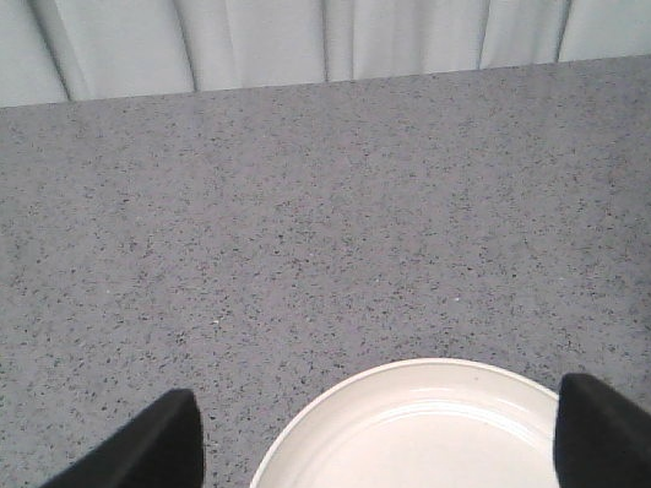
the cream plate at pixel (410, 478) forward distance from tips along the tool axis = 0.154 m
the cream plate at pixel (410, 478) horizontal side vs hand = right
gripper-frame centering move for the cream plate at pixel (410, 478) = 0.020 m to the right, 0.148 m down
